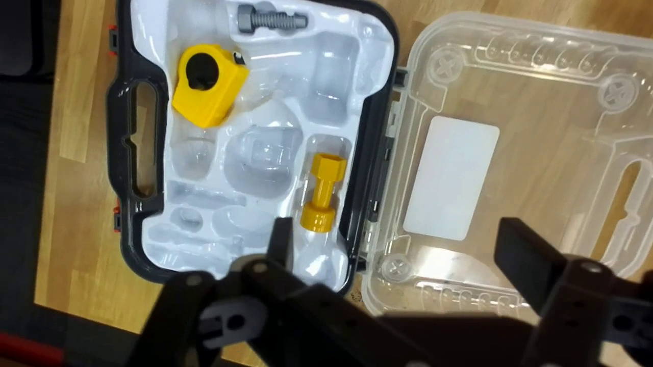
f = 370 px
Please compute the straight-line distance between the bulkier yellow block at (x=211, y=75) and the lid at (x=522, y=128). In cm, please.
around 27.7 cm
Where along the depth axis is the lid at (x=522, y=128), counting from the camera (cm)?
around 34.3 cm
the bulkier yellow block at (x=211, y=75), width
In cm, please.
around 4.9 cm
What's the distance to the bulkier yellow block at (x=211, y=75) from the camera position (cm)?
around 29.9 cm
